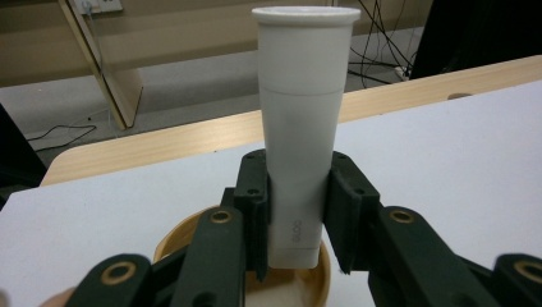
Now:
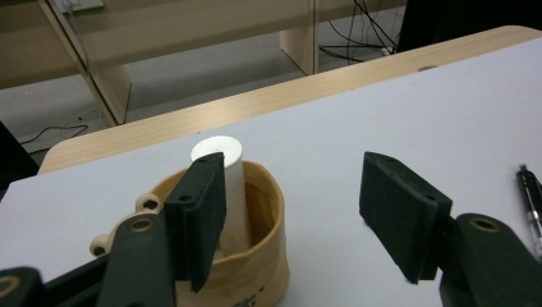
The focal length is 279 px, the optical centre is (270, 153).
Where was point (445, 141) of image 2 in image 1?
[487, 180]
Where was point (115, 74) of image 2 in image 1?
[128, 77]
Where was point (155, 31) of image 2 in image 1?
[171, 37]
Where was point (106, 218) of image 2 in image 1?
[111, 243]
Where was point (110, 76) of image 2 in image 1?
[123, 78]
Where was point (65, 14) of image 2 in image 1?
[84, 16]
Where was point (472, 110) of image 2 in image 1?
[514, 147]
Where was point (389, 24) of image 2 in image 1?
[404, 44]
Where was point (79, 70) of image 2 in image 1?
[93, 72]
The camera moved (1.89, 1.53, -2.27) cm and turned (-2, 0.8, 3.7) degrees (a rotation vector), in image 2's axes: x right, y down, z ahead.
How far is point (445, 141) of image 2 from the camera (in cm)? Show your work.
Match in image 1: (487, 180)
Lens distortion: small
Without the rotation = (487, 180) rotated by (2, -0.8, -3.7) degrees = (481, 156)
Shift in x = 481 − 445 = 36 px
Pixels from centre = 481 − 270 = 211 px
Depth = (focal length × move right − pixels from centre × move ahead) ÷ shift = (279 × 1.89 − 211 × (-2.27)) ÷ 36 = (527.31 − (-478.97)) ÷ 36 = 1006.28 ÷ 36 = 28.0 cm
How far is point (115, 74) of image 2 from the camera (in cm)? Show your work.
Match in image 1: (128, 77)
Lens distortion: small
Without the rotation = (128, 77) rotated by (2, -0.8, -3.7) degrees = (117, 75)
Shift in x = 117 − 115 = 2 px, too small to triangulate
Depth ≈ 167.9 cm
